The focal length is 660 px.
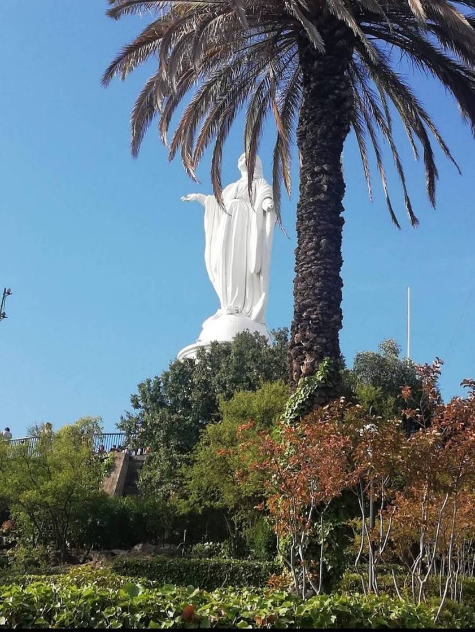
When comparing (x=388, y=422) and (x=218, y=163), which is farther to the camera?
(x=218, y=163)

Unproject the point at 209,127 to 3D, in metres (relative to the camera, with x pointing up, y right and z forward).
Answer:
(3.75, -0.55, 13.21)

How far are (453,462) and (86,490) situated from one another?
12663 millimetres

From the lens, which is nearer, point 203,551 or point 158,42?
point 158,42

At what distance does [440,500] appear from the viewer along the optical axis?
800 centimetres

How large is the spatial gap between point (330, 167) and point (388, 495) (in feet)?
16.5

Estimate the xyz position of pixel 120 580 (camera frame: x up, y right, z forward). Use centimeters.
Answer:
(-266, -117, 667)

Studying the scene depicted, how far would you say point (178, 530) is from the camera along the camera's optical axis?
19891 millimetres

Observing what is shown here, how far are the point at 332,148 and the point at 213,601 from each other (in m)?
7.62

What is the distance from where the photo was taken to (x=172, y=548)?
57.2 ft

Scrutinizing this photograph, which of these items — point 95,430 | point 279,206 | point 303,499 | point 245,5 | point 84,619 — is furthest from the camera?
point 95,430

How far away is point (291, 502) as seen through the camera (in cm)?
820

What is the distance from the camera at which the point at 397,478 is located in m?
8.01

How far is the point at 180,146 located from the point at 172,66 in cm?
344

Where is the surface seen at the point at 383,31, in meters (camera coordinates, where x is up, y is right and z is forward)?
(4.76, 2.44, 11.10)

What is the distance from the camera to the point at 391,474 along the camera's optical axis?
7.44 metres

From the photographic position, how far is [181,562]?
46.2ft

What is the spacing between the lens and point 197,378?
23.6 m

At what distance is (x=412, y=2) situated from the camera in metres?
8.89

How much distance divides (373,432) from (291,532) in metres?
1.93

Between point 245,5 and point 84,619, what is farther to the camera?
point 245,5

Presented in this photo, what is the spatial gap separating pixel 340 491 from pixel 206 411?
1505 centimetres

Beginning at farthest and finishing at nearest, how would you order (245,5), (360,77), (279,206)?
(279,206) > (360,77) > (245,5)
